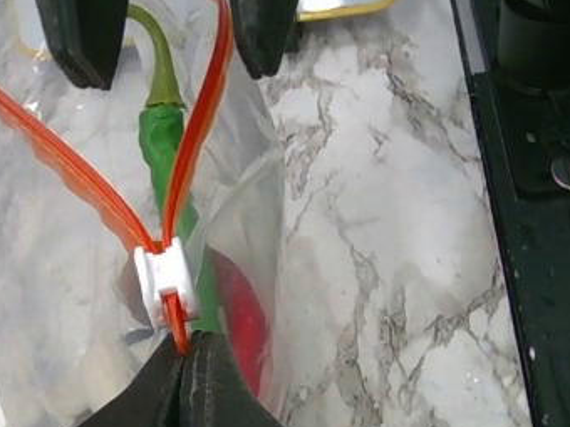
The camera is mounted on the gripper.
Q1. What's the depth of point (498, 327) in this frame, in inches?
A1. Approximately 15.3 in.

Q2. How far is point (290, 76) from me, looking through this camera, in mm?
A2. About 534 mm from the camera.

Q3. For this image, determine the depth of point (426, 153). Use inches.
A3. The depth is 18.4 in.

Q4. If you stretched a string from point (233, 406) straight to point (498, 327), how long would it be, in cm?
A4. Best guess: 31.3 cm.

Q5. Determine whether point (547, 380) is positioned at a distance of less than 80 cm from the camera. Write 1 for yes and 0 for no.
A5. 1

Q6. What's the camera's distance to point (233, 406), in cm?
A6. Around 10.0 cm.

